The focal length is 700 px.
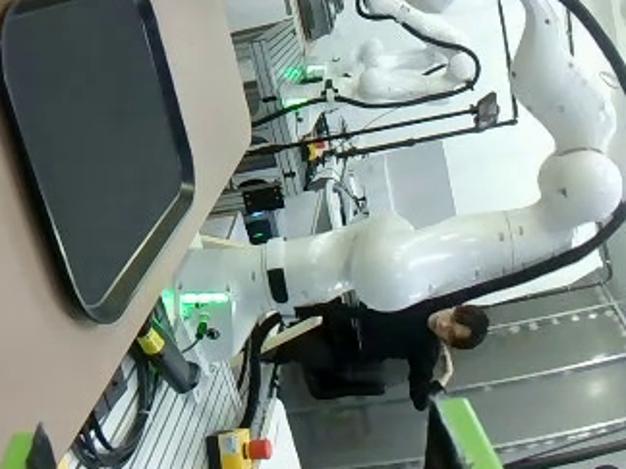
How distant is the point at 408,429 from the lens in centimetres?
404.0

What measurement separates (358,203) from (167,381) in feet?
6.844

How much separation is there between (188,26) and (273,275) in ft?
1.346

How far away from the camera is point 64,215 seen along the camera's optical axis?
504 mm

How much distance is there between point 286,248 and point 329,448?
3.173 m

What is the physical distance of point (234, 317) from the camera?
1106 mm

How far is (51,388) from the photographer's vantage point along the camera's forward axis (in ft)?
1.497

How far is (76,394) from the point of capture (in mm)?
487

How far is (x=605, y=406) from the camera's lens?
3822mm

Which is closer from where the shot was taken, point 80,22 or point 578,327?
point 80,22

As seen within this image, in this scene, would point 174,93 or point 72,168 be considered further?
point 174,93

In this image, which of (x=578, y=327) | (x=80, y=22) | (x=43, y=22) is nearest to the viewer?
(x=43, y=22)

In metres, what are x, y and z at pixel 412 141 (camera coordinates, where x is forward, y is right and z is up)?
(2.744, 0.397, 0.363)

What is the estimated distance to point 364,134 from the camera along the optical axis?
108.35 inches

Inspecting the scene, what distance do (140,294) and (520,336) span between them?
4280 mm

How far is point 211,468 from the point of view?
1.152 metres

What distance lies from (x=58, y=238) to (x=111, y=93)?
0.198 meters

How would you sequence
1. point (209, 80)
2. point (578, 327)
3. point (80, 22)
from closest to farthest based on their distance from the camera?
point (80, 22), point (209, 80), point (578, 327)

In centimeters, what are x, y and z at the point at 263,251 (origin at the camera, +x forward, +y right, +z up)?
(111.7, -7.8, -2.8)

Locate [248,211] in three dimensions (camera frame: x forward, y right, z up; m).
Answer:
(2.937, -0.271, 0.096)

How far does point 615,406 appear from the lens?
150.13 inches

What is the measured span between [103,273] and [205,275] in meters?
0.535

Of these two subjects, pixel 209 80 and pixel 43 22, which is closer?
pixel 43 22
